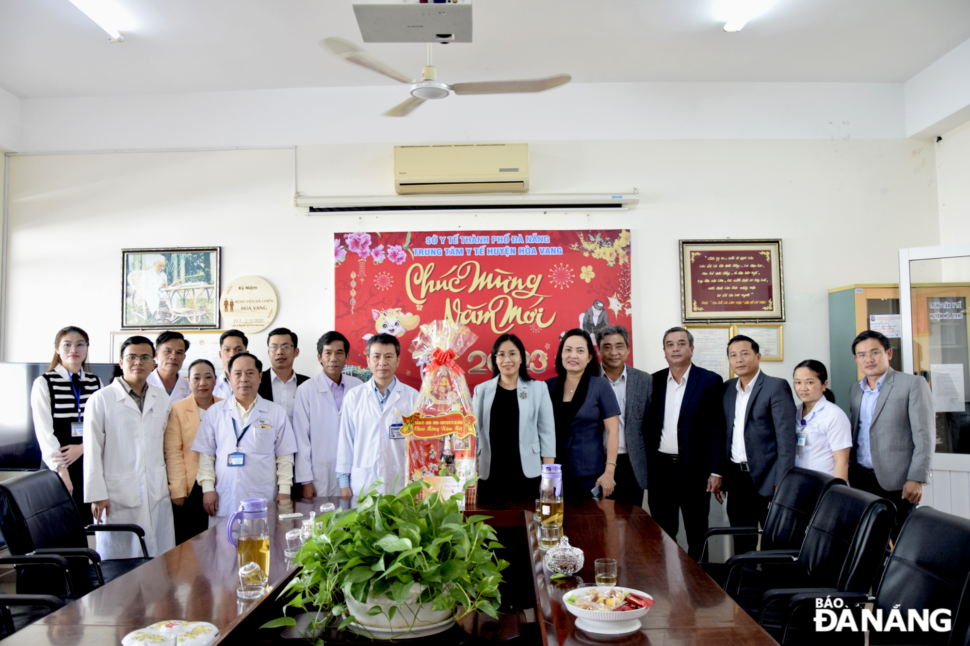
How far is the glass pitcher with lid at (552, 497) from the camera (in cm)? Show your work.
Opposite edges: (551, 463), (551, 524)
True size: about 20.8 cm
Size in the image = 524 - 463 = 61 px
Focal length: about 640 px
Distance = focal length * true size / size in the image = 640 * 20.8 / 61 = 218.2 cm
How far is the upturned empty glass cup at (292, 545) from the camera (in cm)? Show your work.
Opposite edges: (295, 527), (293, 561)
True size: about 10.9 cm
Size in the image = sqrt((295 - 293)^2 + (561 - 527)^2) = 34 px
Distance = focal length * true size / size in the image = 640 * 10.9 / 34 = 205.2 cm
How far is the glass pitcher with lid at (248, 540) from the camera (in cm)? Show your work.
Opposite edges: (259, 498), (263, 582)
True size: about 22.7 cm
Size in the image = sqrt((263 - 259)^2 + (582 - 498)^2) = 84 px
Distance = focal length * true size / size in the image = 640 * 22.7 / 84 = 173.0 cm
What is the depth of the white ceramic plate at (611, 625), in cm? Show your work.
Opposite edges: (574, 624), (640, 627)
True size: about 15.4 cm
Size in the image = sqrt((640 - 574)^2 + (627 - 624)^2) = 66 px
Distance = focal length * true size / size in the image = 640 * 15.4 / 66 = 149.3 cm
